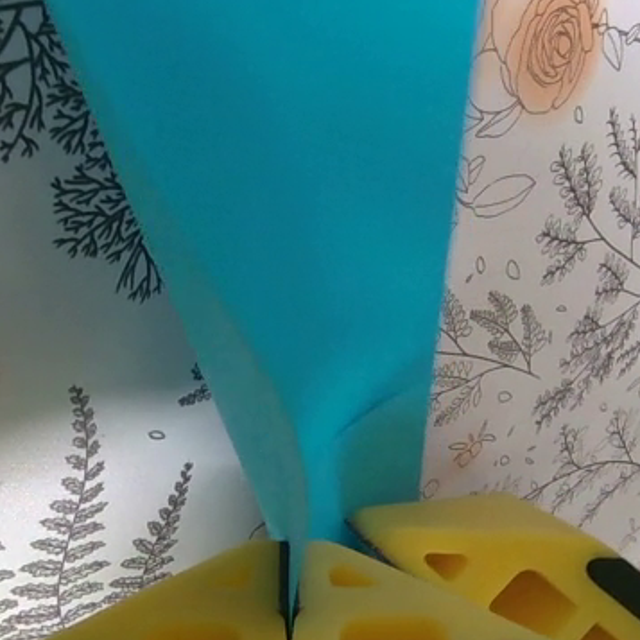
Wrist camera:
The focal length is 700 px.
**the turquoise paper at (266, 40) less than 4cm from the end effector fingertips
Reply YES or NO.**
NO.

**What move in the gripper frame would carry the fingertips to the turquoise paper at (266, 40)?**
Left: 0.3cm; up: 6.5cm; forward: 3.0cm.

